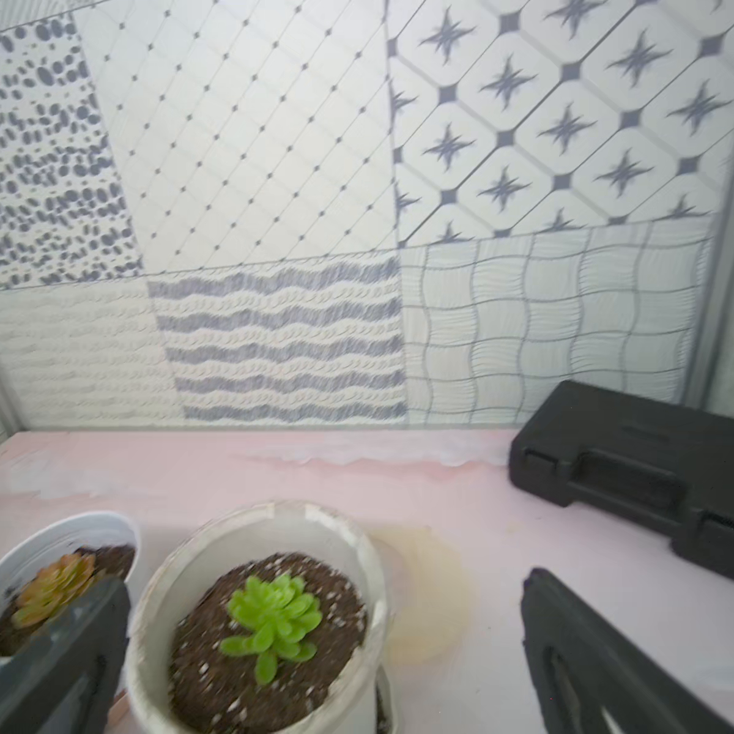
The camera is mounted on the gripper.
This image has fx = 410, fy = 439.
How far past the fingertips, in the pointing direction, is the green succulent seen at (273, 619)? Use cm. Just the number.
10.6

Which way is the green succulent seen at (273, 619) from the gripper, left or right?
left

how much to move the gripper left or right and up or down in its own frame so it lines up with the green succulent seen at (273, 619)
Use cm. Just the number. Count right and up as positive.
[-3.1, -17.4]

